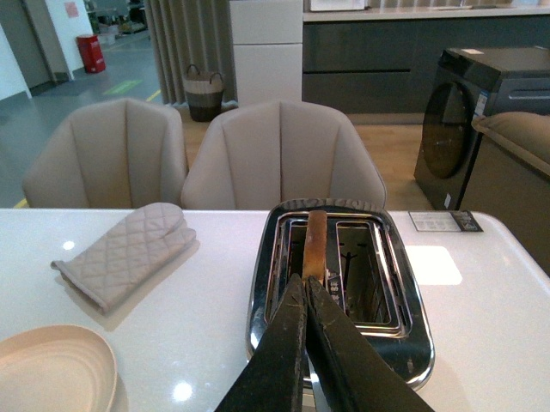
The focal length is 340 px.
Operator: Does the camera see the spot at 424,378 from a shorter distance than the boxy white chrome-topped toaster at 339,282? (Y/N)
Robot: Y.
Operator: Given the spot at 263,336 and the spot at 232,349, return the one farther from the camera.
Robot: spot at 232,349
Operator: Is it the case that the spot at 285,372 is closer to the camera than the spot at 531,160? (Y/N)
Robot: Y.
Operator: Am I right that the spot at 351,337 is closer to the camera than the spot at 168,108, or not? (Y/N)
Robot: Y.
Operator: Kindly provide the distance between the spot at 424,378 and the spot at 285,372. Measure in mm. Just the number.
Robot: 230
